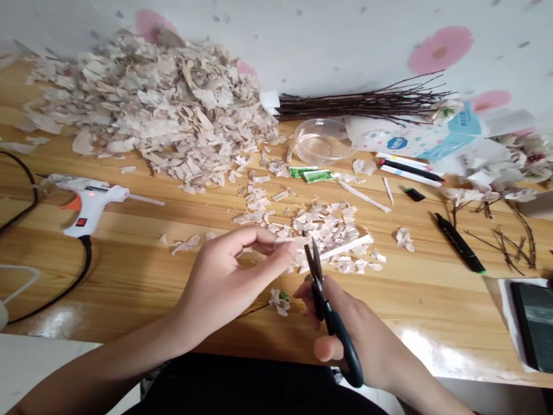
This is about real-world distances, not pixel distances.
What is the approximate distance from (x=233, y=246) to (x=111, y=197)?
0.259 m

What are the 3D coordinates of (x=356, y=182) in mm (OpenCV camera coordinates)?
(152, -61, 406)

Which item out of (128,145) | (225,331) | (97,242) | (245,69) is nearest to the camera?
(225,331)

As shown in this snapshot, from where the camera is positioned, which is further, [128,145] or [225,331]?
[128,145]

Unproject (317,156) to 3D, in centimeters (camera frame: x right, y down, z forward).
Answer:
(7.4, -12.3, 39.1)

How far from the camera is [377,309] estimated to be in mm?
307

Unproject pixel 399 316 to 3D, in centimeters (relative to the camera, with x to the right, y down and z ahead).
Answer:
(18.3, 21.6, 30.8)

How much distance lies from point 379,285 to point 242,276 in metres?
0.278

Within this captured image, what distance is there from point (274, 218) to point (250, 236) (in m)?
0.174

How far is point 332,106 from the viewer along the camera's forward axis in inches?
15.67

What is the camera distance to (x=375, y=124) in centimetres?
38.5

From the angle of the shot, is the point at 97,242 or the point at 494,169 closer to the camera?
the point at 97,242

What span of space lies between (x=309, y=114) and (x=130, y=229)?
1.360 feet

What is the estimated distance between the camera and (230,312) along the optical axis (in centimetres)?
14.0

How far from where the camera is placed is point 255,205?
34.9 cm

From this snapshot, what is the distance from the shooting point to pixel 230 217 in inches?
13.15

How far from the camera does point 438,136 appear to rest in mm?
381

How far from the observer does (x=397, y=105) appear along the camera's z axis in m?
0.372

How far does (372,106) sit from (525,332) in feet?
1.786

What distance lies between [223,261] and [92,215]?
259mm

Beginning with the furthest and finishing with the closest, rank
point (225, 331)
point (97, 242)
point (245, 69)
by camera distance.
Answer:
point (245, 69) → point (97, 242) → point (225, 331)

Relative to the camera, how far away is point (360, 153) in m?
0.442

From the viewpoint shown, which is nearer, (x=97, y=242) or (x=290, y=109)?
(x=97, y=242)
